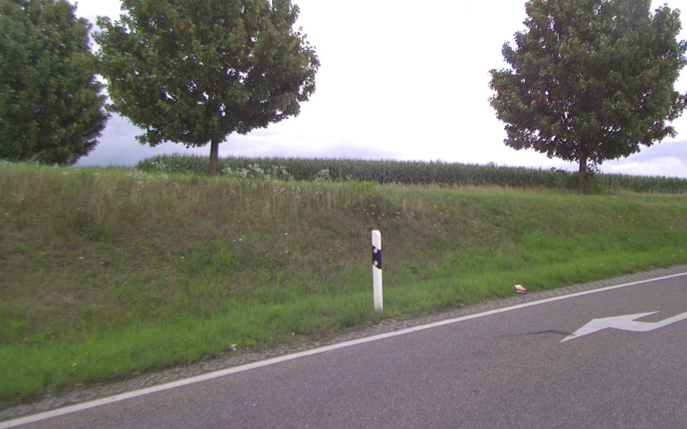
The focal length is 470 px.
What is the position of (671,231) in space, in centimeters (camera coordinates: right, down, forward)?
(1015, 53, 1375)

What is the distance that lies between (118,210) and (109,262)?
113 cm

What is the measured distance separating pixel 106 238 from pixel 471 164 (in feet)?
99.2

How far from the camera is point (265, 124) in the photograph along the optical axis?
20.7 meters

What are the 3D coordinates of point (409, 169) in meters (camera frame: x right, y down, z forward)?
(4.61, -3.01, 32.28)

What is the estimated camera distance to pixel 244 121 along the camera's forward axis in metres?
20.4

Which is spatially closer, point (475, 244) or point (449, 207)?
point (475, 244)

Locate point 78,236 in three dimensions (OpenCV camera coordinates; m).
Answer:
(-4.02, 0.31, 7.40)

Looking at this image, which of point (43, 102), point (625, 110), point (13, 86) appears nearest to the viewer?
point (625, 110)

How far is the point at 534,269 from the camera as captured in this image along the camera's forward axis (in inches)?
342

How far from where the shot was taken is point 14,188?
770 cm

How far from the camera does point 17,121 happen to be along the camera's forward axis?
29.8 meters

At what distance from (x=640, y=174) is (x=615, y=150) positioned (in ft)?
65.9

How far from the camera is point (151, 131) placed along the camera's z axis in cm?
1805

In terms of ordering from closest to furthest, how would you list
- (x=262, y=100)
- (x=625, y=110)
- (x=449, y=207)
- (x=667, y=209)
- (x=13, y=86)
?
(x=449, y=207) < (x=667, y=209) < (x=262, y=100) < (x=625, y=110) < (x=13, y=86)

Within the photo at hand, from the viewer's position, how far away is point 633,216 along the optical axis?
46.6ft

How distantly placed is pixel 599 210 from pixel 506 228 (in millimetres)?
4622

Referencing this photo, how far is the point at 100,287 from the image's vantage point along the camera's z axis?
6.60 meters

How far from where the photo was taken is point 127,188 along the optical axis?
344 inches

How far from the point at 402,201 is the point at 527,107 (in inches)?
538

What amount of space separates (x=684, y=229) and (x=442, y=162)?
2052 centimetres

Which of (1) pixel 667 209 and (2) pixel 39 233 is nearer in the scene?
(2) pixel 39 233

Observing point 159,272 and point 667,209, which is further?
point 667,209
